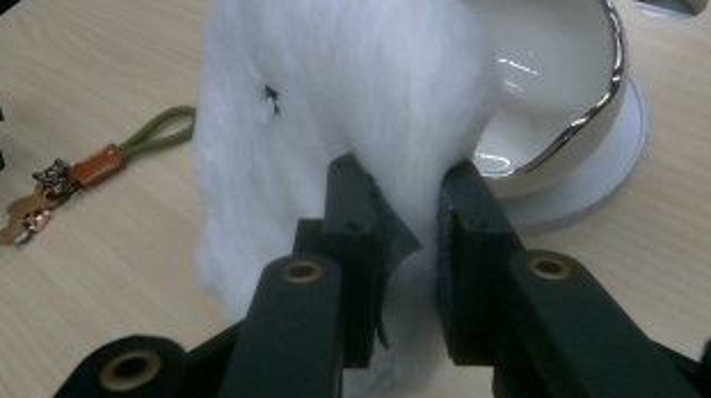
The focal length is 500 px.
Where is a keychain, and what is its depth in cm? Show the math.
Pixel: (60, 179)
Opposite edges: (9, 221), (189, 107)
Size in the image = √((189 - 9)² + (221 - 107)²) = 213 px
Actual size ≈ 14.9 cm
Depth = focal length · actual size / size in the image = 500 · 14.9 / 213 = 35.0 cm
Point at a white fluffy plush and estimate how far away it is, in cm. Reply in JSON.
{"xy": [394, 97], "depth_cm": 9.2}
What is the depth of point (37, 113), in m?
0.414
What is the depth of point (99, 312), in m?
0.305
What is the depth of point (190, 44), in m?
0.426
